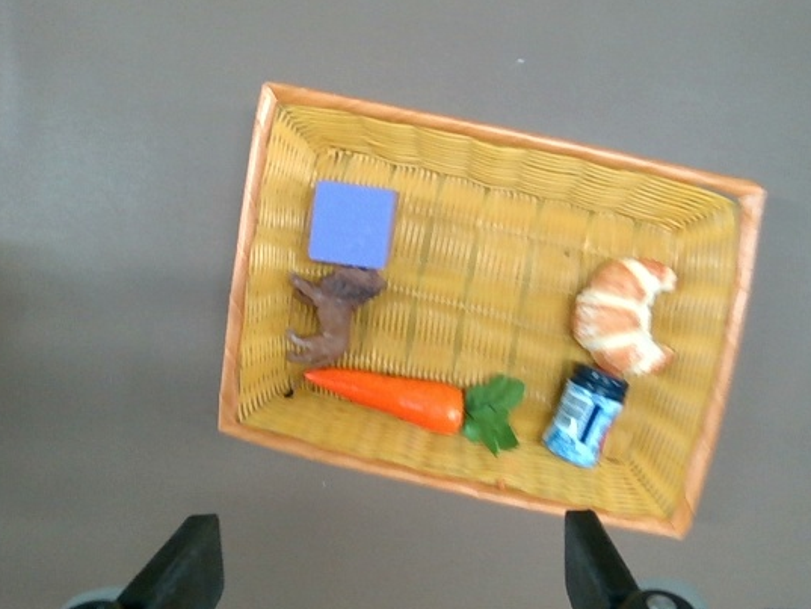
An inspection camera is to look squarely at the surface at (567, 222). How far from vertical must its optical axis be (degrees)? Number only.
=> 2
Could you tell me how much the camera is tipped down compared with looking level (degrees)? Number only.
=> 83
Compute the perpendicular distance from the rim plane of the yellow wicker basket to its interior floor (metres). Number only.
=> 0.07
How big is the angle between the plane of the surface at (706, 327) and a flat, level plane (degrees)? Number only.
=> 65
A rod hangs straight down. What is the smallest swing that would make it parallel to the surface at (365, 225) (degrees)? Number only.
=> 84
